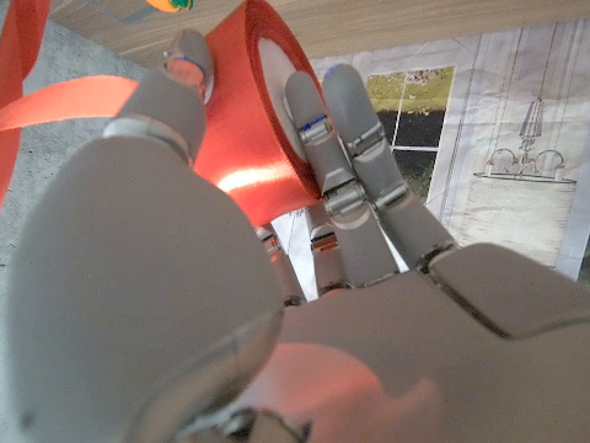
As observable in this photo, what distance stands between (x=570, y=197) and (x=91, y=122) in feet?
3.472

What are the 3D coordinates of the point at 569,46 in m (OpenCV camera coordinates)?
(0.370, -0.217, 0.398)

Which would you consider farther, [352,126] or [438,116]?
[438,116]

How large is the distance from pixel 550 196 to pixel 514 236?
0.063 metres

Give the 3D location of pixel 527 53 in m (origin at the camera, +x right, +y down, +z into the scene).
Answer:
(0.334, -0.222, 0.421)

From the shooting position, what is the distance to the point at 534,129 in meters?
0.409

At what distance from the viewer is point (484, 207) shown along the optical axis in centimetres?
43.1

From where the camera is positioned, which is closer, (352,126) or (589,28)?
(352,126)

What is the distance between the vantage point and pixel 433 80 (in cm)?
48.5

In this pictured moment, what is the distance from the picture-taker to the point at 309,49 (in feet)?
1.931

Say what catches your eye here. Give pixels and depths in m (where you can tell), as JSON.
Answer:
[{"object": "toy carrot", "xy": [166, 5]}, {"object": "roll", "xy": [250, 123], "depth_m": 0.106}]

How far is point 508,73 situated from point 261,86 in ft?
1.593

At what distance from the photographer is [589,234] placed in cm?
36.7

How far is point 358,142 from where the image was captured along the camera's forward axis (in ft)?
0.357

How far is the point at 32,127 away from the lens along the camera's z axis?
67.2cm

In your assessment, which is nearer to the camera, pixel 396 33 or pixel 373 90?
pixel 396 33

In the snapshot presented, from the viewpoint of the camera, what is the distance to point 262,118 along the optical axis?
0.343 feet

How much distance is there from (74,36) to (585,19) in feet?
3.428
